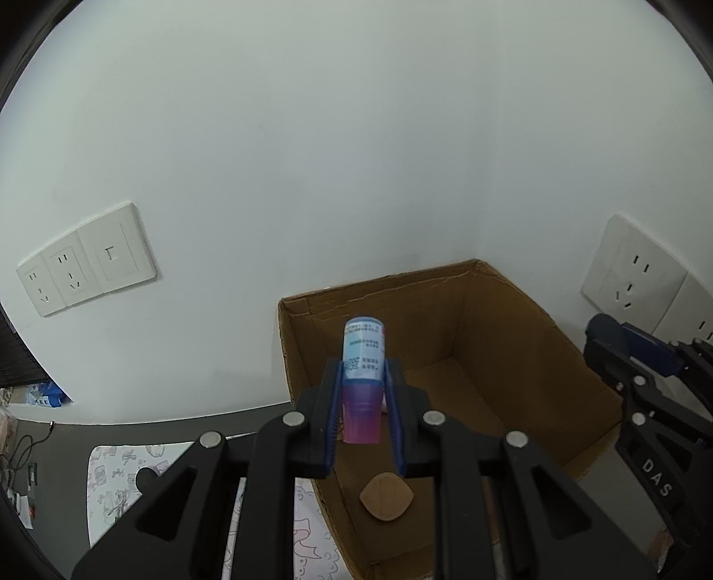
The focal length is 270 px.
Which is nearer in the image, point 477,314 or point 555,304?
point 555,304

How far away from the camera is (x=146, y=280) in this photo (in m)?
0.227

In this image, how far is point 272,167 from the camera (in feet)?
0.701

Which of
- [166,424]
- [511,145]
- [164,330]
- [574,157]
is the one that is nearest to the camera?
[574,157]

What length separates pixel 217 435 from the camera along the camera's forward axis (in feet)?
0.206

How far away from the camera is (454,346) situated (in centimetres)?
45.1

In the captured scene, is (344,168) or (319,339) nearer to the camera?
(344,168)

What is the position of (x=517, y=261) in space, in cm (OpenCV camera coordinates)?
(18.4, -3.9, 28.9)

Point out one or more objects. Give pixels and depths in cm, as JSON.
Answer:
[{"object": "pink-capped bottle", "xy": [363, 357], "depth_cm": 11.5}]

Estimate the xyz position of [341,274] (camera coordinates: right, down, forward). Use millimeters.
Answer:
(-25, -23, 306)

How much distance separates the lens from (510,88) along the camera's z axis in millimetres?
197

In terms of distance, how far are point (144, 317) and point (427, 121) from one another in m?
0.381

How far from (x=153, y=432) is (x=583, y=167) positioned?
0.709 m

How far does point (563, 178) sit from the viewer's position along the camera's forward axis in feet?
0.624

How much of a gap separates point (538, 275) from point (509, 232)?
0.063 meters

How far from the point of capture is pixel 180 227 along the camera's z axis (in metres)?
0.213

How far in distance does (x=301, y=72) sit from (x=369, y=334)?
0.214 m

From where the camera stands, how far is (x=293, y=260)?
0.277m
